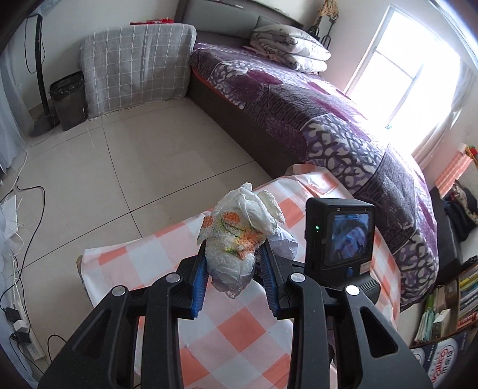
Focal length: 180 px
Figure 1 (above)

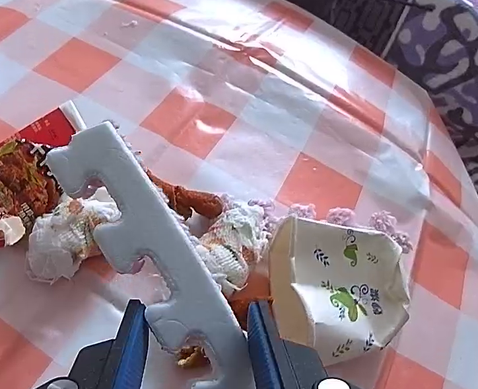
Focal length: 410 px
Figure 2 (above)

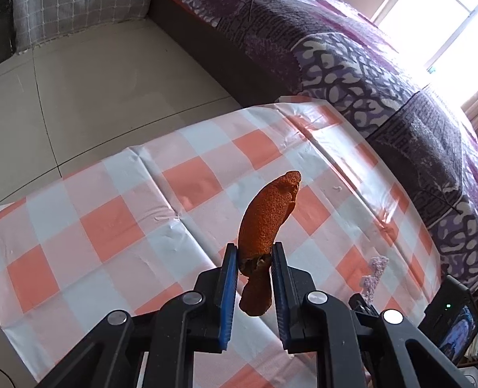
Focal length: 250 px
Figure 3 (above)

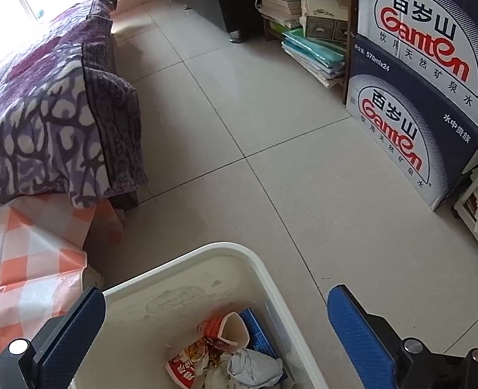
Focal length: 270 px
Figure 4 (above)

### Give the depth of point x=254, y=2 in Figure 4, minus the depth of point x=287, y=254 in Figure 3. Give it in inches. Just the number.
21.5

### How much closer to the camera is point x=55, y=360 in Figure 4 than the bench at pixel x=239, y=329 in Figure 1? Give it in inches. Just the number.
6.5

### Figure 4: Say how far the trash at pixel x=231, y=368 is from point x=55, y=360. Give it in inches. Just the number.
12.2

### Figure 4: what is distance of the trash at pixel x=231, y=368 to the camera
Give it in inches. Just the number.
12.1

